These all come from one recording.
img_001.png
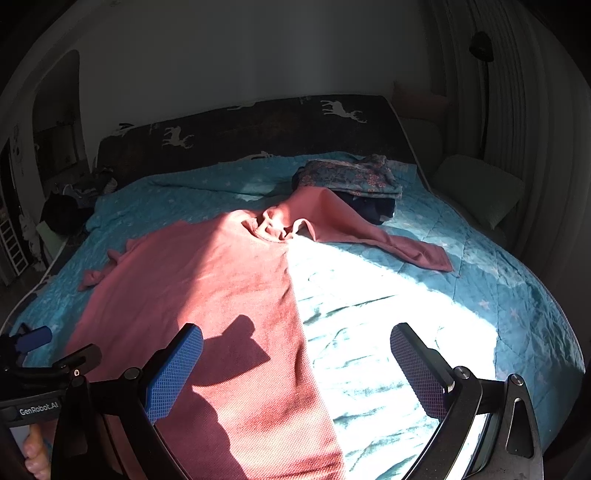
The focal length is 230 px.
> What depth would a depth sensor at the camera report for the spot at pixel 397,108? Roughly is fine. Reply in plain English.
By my estimate, the spot at pixel 397,108 is 1125 millimetres from the camera.
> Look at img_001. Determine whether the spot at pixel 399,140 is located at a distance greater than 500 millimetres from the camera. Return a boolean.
True
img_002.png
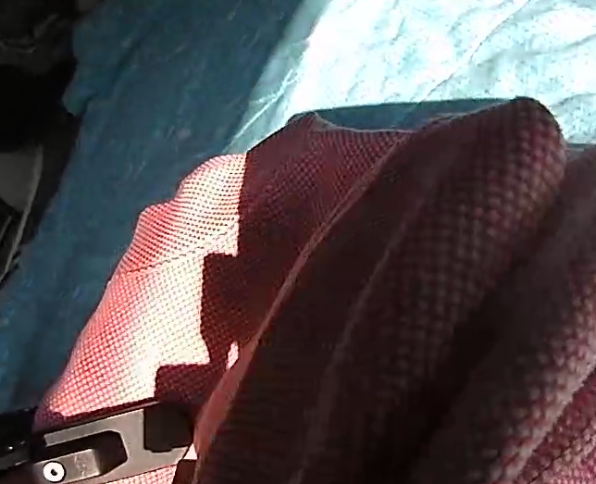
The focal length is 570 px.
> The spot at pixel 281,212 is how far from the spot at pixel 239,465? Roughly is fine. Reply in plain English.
A straight line from the spot at pixel 239,465 to the spot at pixel 281,212 would be 81 millimetres long.
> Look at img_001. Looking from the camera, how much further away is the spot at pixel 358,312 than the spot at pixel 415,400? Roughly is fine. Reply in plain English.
How much farther the spot at pixel 358,312 is than the spot at pixel 415,400 from the camera: 102 millimetres.
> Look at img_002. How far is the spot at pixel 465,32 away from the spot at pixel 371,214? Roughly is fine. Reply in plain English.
The estimated distance from the spot at pixel 371,214 to the spot at pixel 465,32 is 161 millimetres.
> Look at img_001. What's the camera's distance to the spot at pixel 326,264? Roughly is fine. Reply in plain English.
The distance between the lens and the spot at pixel 326,264 is 343 millimetres.
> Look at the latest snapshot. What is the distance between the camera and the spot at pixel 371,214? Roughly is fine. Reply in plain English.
The spot at pixel 371,214 lies at roughly 80 millimetres from the camera.
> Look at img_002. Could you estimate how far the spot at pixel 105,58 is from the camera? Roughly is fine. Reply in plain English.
Measured from the camera, the spot at pixel 105,58 is 1033 millimetres away.
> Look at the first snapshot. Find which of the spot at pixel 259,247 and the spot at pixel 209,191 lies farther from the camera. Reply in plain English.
Seen from the camera, of the spot at pixel 259,247 and the spot at pixel 209,191 the further one is the spot at pixel 209,191.
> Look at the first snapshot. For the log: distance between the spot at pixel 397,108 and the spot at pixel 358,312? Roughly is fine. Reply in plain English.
Between the spot at pixel 397,108 and the spot at pixel 358,312, the distance is 1446 millimetres.
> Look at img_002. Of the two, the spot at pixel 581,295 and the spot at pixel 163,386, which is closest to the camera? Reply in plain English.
Depth-wise, of the spot at pixel 581,295 and the spot at pixel 163,386, the nearer is the spot at pixel 581,295.
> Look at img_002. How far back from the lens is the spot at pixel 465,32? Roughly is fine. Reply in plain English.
Measured from the camera, the spot at pixel 465,32 is 208 millimetres away.
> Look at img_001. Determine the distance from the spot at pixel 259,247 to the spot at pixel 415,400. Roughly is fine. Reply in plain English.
distance from the spot at pixel 259,247 to the spot at pixel 415,400 is roughly 326 millimetres
